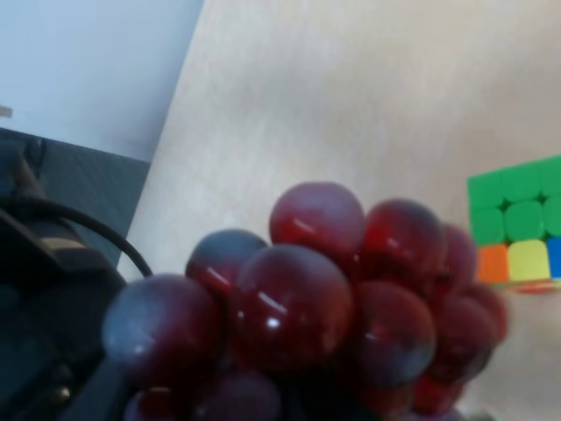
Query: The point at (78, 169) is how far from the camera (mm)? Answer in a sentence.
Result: The camera sees the point at (78, 169) at a depth of 2901 mm.
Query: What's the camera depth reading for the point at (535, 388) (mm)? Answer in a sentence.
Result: The z-distance from the camera to the point at (535, 388) is 299 mm.
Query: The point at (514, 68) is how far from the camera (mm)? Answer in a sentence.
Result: By my estimate, the point at (514, 68) is 327 mm from the camera.
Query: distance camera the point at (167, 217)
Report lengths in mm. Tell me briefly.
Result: The camera depth at the point at (167, 217) is 732 mm.
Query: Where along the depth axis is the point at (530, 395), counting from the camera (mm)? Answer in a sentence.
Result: The point at (530, 395) appears at a camera distance of 301 mm.
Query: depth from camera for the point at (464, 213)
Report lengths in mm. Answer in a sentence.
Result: From the lens, the point at (464, 213) is about 346 mm away.
